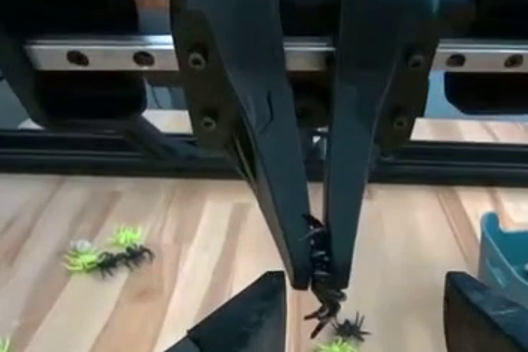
Distance from the fingertips to the black spider at (350, 331): 25 cm.
